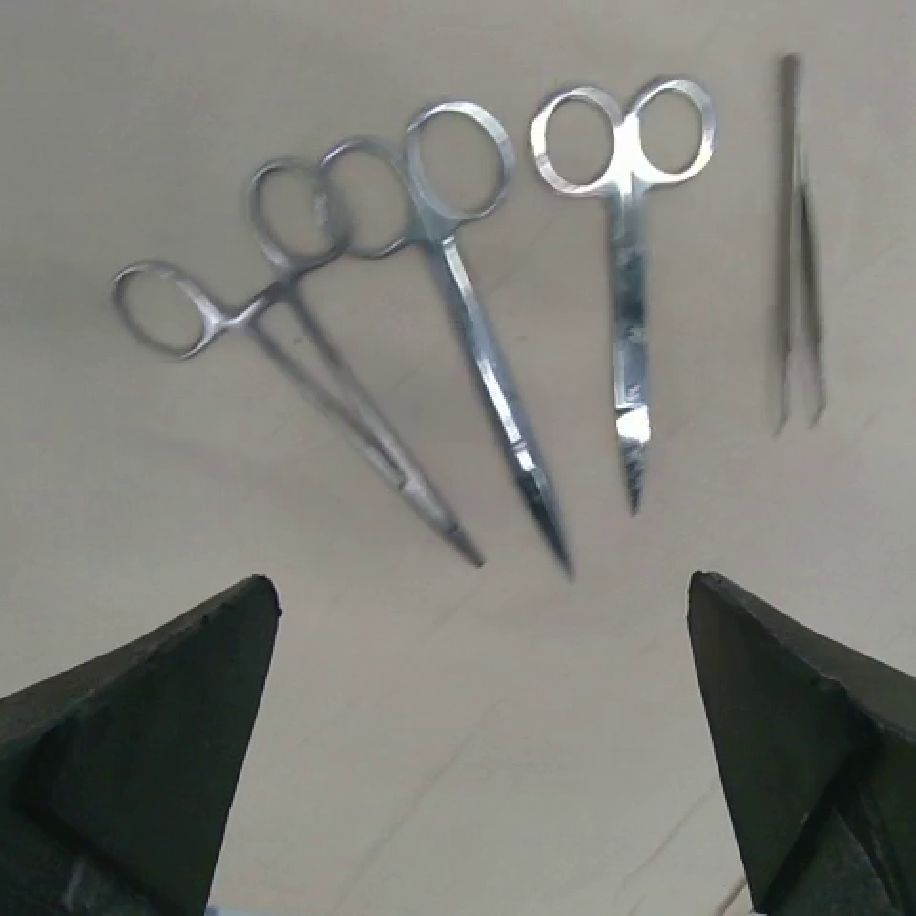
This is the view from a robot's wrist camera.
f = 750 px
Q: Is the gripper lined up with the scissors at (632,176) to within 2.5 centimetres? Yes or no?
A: No.
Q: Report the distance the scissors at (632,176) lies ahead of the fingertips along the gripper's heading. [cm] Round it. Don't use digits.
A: Twelve centimetres.
